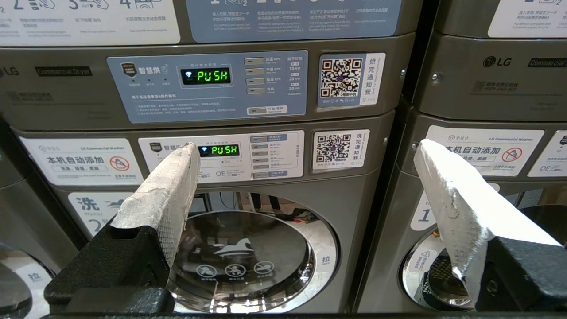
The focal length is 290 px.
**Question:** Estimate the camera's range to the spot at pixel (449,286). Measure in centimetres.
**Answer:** 78.4 cm

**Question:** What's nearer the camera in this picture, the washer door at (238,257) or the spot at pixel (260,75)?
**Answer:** The spot at pixel (260,75)

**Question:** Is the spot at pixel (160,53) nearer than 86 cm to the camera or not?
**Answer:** Yes

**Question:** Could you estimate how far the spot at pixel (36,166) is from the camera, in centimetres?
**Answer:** 57.4 cm

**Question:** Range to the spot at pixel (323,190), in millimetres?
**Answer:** 579 mm

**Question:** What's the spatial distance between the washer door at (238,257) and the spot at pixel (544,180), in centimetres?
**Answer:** 66.2 cm

